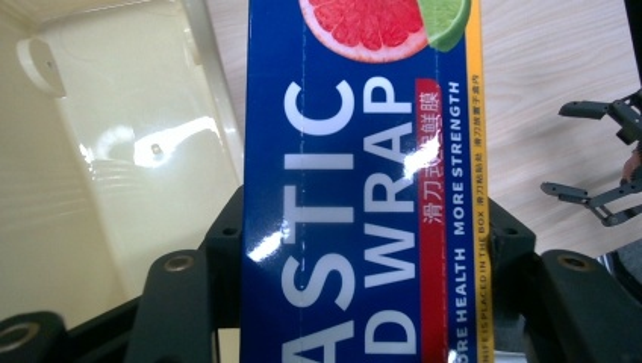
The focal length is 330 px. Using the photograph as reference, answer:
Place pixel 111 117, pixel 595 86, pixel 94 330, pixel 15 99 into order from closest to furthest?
pixel 94 330 < pixel 15 99 < pixel 111 117 < pixel 595 86

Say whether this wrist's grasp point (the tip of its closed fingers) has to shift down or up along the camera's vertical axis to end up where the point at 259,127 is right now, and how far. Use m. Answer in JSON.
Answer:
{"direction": "up", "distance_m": 0.018}

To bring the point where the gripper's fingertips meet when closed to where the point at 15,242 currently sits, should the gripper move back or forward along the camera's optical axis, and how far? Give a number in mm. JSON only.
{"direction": "forward", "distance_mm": 97}

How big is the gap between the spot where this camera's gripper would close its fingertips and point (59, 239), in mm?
256

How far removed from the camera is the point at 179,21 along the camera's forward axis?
0.320 meters

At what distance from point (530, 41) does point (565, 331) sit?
18.50 inches

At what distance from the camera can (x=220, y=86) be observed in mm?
196

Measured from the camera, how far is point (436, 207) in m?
0.072

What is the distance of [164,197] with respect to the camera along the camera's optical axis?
32.5cm

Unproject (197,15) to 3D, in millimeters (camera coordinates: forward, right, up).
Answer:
(160, -60, 81)

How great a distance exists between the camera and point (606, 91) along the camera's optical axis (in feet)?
1.446

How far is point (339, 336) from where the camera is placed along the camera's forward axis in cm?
6.9

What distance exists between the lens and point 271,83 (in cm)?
7.3

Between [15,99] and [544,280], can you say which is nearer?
[544,280]

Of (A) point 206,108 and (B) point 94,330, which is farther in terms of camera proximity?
(A) point 206,108

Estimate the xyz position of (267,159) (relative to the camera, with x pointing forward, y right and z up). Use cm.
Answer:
(7.2, -1.1, 0.5)

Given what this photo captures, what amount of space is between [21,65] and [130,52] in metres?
0.084

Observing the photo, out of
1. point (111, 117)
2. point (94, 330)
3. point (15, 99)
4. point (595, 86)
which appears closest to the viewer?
point (94, 330)

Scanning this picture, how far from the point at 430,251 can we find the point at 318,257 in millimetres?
24

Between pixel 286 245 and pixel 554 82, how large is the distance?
1.614 feet

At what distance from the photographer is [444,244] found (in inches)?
2.82

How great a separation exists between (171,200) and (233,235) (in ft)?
0.926

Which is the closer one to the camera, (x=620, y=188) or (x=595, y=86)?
(x=620, y=188)

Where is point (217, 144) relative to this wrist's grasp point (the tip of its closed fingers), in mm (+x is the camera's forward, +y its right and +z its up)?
(221, -115, 44)

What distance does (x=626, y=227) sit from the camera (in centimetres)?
45.7

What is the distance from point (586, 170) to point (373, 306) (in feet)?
1.674

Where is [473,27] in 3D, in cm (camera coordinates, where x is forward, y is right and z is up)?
(7.5, 3.5, 3.5)
